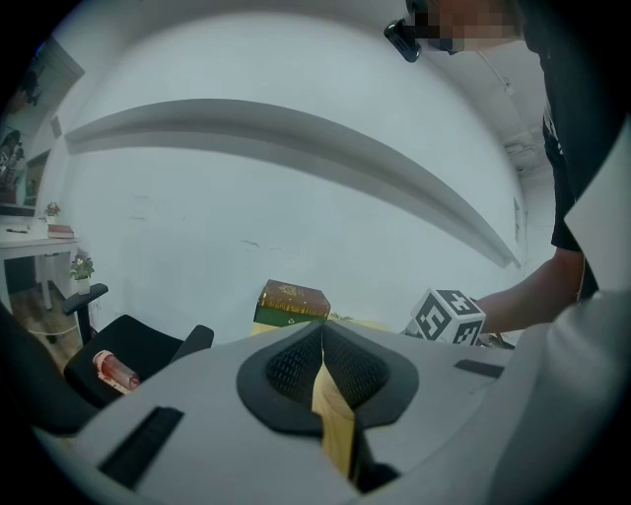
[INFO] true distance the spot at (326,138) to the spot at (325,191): 22.8 cm
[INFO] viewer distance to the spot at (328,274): 62.6 cm
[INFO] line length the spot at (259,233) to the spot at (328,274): 32.9 cm
